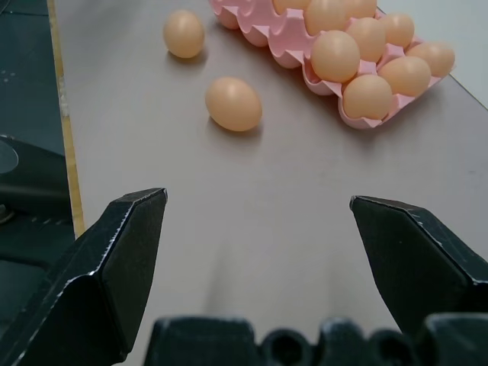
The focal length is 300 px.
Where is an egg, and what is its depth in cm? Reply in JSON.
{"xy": [232, 102], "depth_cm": 22.6}
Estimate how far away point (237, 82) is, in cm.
23.5
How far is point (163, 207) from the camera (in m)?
0.099
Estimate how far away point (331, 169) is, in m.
0.236
